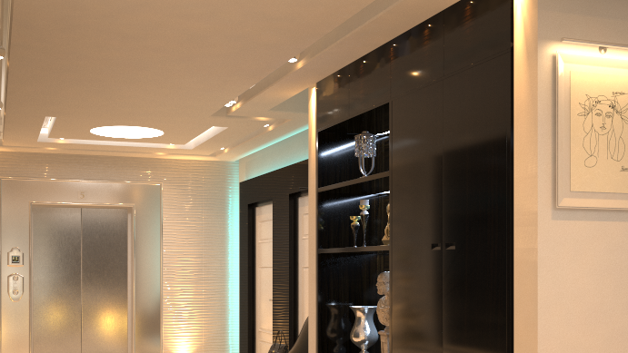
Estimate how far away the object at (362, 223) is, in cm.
593.6
